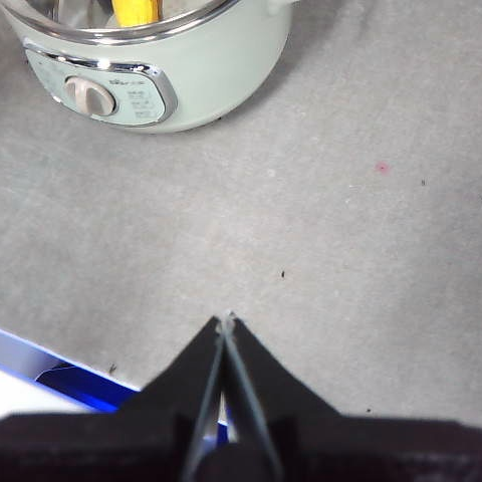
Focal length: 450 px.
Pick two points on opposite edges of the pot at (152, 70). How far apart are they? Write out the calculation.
True span ≈ 20.5 cm
Opposite edges: (30, 66), (274, 66)
Span in the image = 274 - 30 = 244 px
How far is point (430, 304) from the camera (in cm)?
37.2
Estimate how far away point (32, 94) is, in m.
0.459
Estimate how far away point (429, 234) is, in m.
0.389
